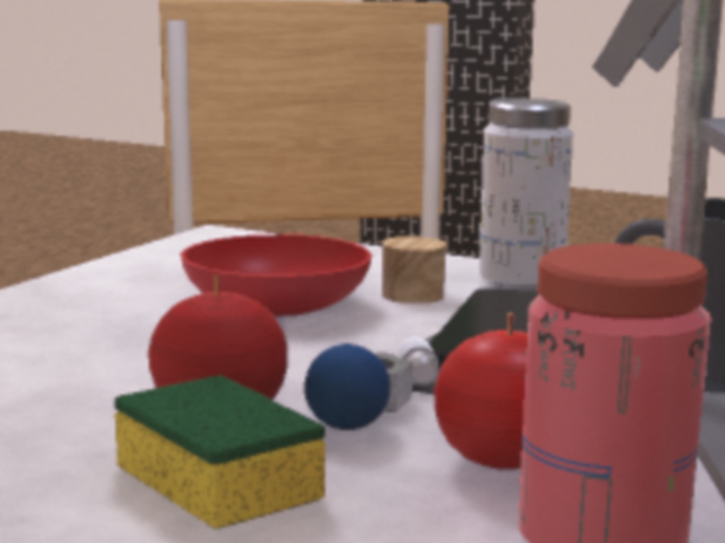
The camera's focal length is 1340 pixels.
Relative to the camera, the bowl at (280, 259) sits at a depth of 0.94m.
Between the cylinder at (413, 270) and point (595, 372), the one closer to the camera is point (595, 372).
From the jar at (523, 188) to the bowl at (280, 259) it is 0.17m.
Relative to the camera, the jar at (523, 188) sits at a depth of 0.92m.
The depth of point (426, 316) is 0.87m.
The distance between the lens and point (675, 208) is 0.67m.
